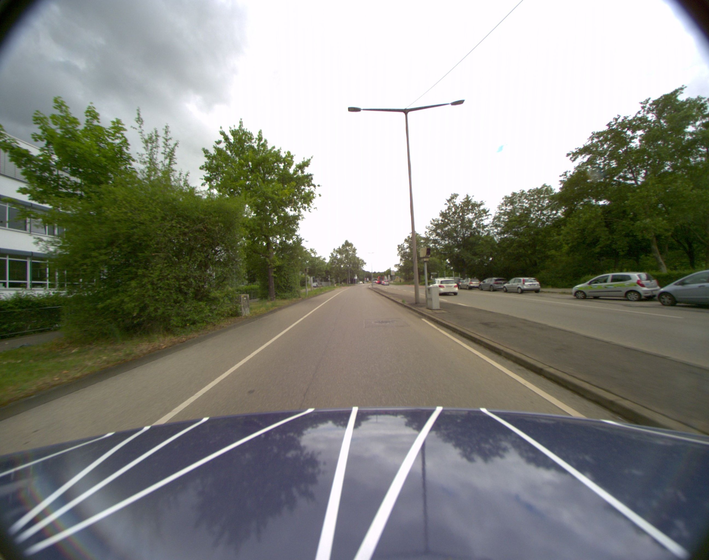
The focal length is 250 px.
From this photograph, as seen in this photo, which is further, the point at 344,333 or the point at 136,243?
the point at 344,333

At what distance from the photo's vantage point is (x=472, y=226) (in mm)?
38706

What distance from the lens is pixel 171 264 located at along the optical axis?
21.4 feet

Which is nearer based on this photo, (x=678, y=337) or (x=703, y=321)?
(x=678, y=337)

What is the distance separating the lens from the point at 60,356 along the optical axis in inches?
232

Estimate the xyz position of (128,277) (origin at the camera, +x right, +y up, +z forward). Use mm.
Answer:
(-5425, 126, 5947)

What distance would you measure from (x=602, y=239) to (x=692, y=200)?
10.1 metres

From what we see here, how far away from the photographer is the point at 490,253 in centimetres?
3861

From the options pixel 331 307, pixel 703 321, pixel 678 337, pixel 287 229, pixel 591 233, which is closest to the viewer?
pixel 678 337

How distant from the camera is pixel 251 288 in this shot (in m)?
27.6

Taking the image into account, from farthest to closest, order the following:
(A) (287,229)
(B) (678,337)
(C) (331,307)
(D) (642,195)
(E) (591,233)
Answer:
(E) (591,233) → (D) (642,195) → (A) (287,229) → (C) (331,307) → (B) (678,337)

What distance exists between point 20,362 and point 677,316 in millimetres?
20153

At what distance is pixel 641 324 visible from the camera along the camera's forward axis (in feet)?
27.4

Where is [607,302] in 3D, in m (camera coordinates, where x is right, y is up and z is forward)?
(15.22, -1.16, 15.04)

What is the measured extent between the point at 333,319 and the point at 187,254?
5.94m

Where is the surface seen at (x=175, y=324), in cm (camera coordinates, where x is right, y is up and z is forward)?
(-476, -110, 658)

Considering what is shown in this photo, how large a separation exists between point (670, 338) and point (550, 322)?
277cm

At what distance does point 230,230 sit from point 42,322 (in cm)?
766

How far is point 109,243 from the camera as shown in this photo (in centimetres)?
564

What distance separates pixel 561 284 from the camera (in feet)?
101

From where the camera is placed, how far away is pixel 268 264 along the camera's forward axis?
18.4m

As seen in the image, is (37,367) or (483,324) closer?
(37,367)

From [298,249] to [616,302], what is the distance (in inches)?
838
